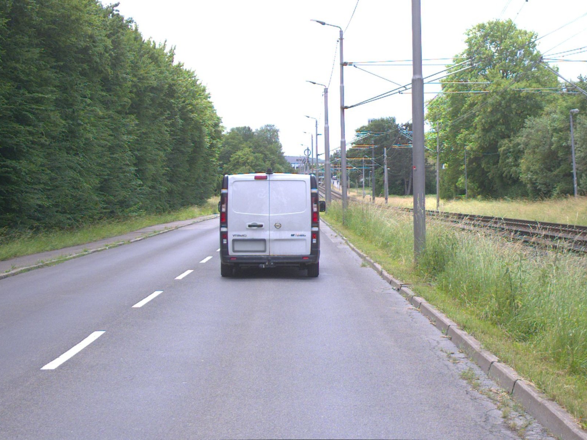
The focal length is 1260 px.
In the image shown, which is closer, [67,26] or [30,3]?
[30,3]

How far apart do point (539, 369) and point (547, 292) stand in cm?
365

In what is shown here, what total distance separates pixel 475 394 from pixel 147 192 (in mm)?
62675

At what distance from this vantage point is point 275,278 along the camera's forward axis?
73.4 ft

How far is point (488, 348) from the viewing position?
11670 millimetres

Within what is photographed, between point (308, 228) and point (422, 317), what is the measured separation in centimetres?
703

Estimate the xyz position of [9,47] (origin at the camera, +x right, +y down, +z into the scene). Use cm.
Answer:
(-897, -542, 3989)

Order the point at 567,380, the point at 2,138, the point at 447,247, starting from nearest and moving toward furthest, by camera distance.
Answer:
the point at 567,380
the point at 447,247
the point at 2,138

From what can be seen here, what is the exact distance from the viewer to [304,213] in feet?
72.9

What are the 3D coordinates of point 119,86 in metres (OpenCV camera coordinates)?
(-9.16, -6.97, 66.38)

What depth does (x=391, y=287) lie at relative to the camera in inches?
807

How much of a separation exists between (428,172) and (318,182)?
208 centimetres

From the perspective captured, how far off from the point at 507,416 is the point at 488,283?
7495 millimetres

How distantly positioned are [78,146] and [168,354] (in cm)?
4312

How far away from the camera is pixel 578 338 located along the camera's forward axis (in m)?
10.7

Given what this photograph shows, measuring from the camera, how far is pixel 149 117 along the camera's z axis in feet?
242

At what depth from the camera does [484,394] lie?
9709 millimetres

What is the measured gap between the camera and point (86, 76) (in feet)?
167

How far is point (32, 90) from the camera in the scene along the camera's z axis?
43346 millimetres

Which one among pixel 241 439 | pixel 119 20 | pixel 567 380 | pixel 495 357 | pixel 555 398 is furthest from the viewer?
pixel 119 20

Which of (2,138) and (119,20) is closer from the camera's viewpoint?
(2,138)

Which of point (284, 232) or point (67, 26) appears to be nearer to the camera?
point (284, 232)

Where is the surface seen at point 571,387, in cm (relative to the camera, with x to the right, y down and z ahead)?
(204, 122, 920)
